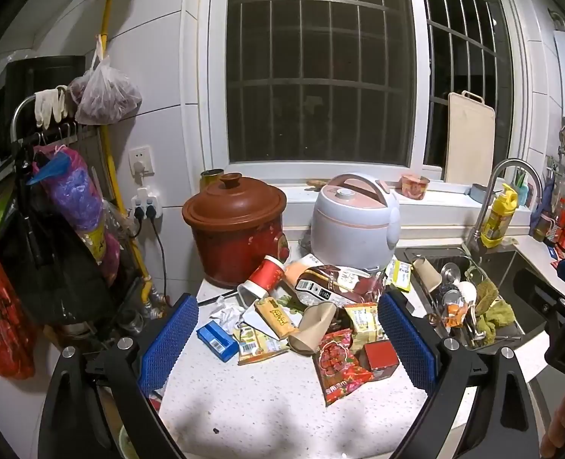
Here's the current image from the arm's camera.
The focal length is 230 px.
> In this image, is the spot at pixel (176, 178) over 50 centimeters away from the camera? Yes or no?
Yes
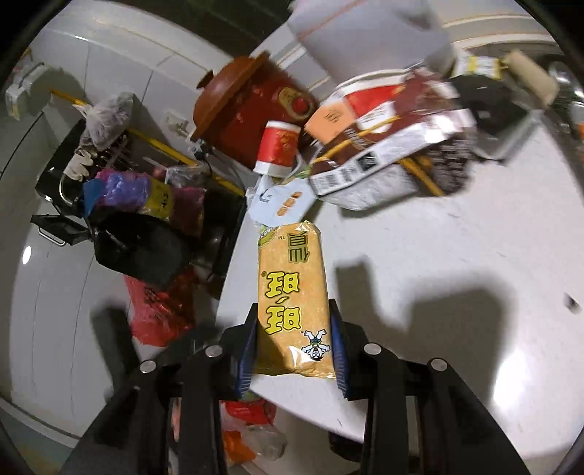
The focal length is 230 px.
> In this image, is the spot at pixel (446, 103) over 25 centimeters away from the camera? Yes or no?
No
